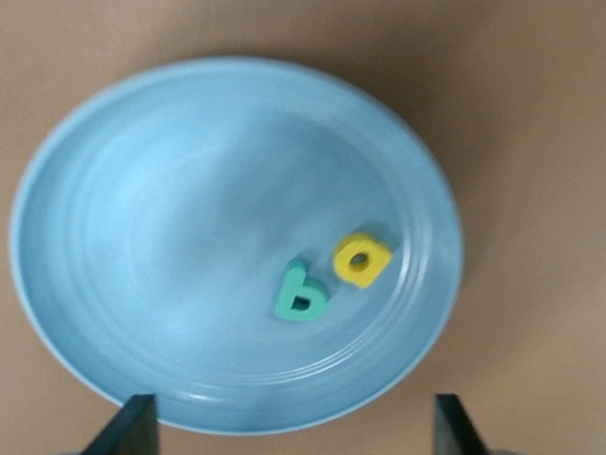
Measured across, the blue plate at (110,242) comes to 0.194 m.
